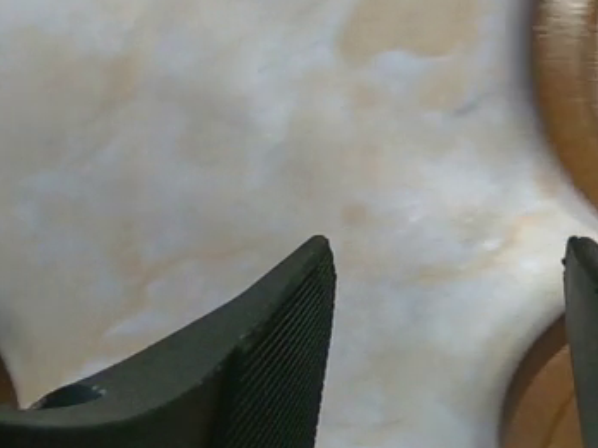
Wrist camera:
Please identify which of the point at (286, 107) and the point at (402, 399) is nearest the camera.
Closer: the point at (286, 107)
Is the point at (335, 409) farther from the camera than the point at (463, 150)?
Yes.
Depth to the point at (47, 163), please. Use inches. No need to be exact.
It's about 7 inches away.
How far is the point at (308, 60) from me, looking through this camera (inches)? No need to be exact.
Close to 6 inches.
Please tell me the depth of the point at (390, 115) as seen from the camera. Use inches. No need to be exact.
The camera is 6 inches from the point at (390, 115).
